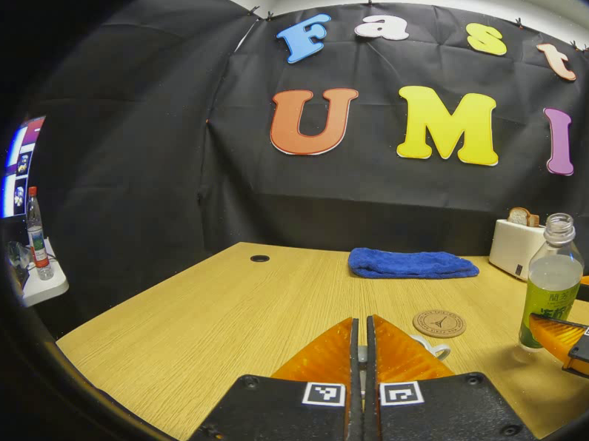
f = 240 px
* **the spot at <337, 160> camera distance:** 0.68 m.
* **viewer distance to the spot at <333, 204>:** 0.69 m.
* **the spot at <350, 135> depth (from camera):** 0.67 m.
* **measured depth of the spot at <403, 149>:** 0.61 m.
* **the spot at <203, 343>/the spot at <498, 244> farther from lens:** The spot at <498, 244>.
